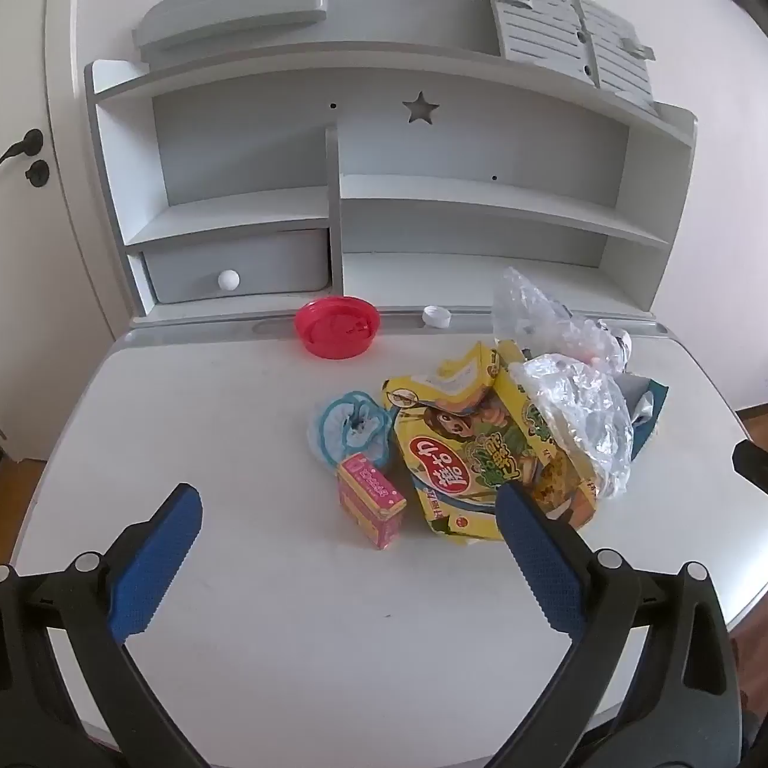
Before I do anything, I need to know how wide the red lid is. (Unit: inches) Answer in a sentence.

The width of the red lid is 3.3 inches.

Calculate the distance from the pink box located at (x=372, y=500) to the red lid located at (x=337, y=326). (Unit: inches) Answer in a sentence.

As the crow flies, the pink box to the red lid is 8.9 inches.

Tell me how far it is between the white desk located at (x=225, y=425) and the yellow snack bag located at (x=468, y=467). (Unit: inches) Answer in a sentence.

The white desk and the yellow snack bag are 7.5 inches apart.

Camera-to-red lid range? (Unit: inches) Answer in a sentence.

In camera coordinates, the red lid has a depth of 14.6 inches.

